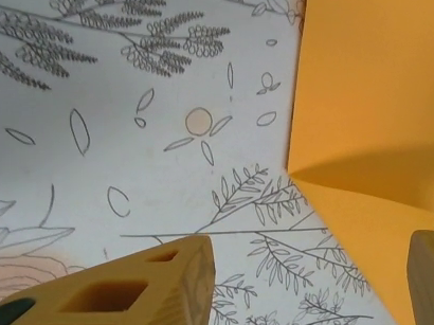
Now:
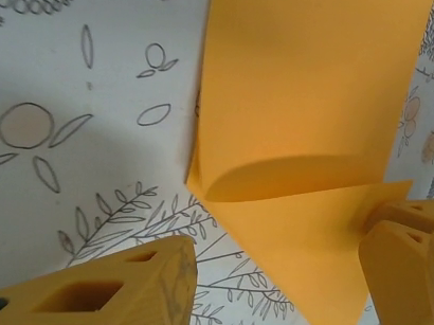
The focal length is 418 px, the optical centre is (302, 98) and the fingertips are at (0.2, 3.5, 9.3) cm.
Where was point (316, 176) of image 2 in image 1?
[380, 174]
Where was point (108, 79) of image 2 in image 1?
[241, 95]
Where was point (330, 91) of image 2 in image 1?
[387, 106]
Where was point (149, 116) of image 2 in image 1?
[263, 120]
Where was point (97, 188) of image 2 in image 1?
[233, 165]
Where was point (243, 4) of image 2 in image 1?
[321, 46]
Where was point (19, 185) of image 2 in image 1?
[194, 158]
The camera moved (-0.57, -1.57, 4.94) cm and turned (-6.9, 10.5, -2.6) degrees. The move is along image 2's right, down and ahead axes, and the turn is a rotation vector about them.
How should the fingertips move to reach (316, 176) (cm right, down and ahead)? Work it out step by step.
Same point in image 1: (380, 174)
Lens distortion: small
Corrected for the turn = (380, 174) rotated by (6.9, -10.5, 2.6) degrees = (300, 124)
Parallax in y = 124 - 176 = -52 px
Pixels from centre = 124 - 98 = 26 px
Depth = (focal length · move down - pixels from centre · move ahead) / parallax = (418 · (-1.57) - 26 · 4.94) / (-52) = (-656.26 - 128.44) / (-52) = -784.7 / (-52) = 15.1 cm
Right of the camera = (x - centre x) · depth / focal length = (316 - 302) · 15.1 / 418 = 0.5 cm
Down from the camera = (y - centre y) · depth / focal length = (176 - 98) · 15.1 / 418 = 2.8 cm
Offset = (right, down, depth) - fingertips = (0.5, 2.8, 15.1) - (0.2, 3.5, 9.3) = (0.3, -0.7, 5.8) cm
Between the fingers? no
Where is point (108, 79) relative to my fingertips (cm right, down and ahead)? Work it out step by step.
Same point in image 1: (241, 95)
Lens distortion: small
Corrected for the turn = (241, 95) rotated by (6.9, -10.5, 2.6) degrees = (160, 38)
Parallax in x = 160 - 108 = 52 px
Pixels from centre = 160 - 302 = -142 px
Depth = (focal length · move right - pixels from centre · move ahead) / parallax = (418 · (-0.57) - (-142) · 4.94) / 52 = (-238.26 - (-701.48)) / 52 = 463.22 / 52 = 8.9 cm
Right of the camera = (x - centre x) · depth / focal length = (108 - 302) · 8.9 / 418 = -4.1 cm
Down from the camera = (y - centre y) · depth / focal length = (79 - 98) · 8.9 / 418 = -0.4 cm
Offset = (right, down, depth) - fingertips = (-4.1, -0.4, 8.9) - (0.2, 3.5, 9.3) = (-4.3, -3.9, -0.4) cm
Between the fingers? no
